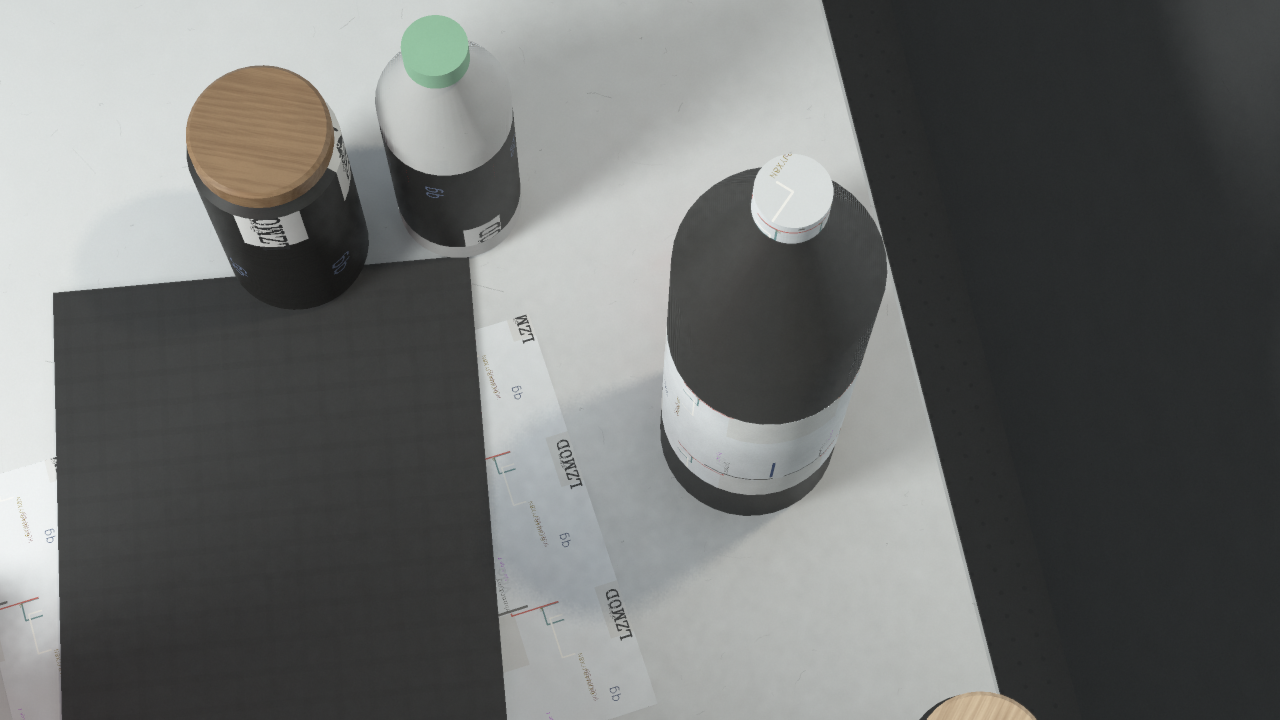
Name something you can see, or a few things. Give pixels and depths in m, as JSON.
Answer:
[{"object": "jar", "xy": [277, 186], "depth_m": 1.033}]

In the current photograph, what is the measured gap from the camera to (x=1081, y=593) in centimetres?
195.4

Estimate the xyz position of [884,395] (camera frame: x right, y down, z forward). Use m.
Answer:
(0.123, 0.018, 1.162)

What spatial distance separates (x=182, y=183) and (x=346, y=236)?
0.413 feet

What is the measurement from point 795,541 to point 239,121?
0.339m

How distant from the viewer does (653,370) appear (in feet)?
3.822

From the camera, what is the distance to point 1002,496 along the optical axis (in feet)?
6.897

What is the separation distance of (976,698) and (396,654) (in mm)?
296

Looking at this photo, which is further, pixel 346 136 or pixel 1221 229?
pixel 1221 229

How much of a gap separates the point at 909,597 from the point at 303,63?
42.3cm

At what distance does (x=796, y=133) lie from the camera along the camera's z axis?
47.53 inches

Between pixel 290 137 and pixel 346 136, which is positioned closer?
pixel 290 137

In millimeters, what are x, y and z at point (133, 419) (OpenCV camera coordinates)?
(-253, 30, 1151)

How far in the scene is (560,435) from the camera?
115.3 centimetres

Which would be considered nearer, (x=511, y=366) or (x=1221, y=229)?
(x=511, y=366)

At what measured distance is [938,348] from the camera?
214.7 cm

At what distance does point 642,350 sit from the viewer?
3.833 ft

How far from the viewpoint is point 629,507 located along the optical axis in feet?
3.746
